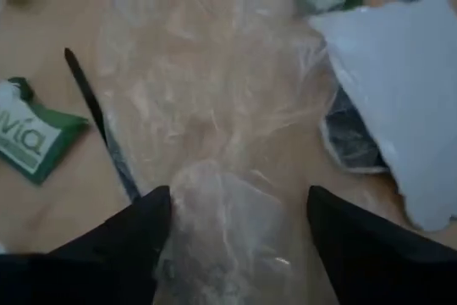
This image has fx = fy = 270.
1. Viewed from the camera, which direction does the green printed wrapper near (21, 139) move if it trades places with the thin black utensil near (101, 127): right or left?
Right
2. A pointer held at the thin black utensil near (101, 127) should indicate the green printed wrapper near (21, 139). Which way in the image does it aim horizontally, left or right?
Left
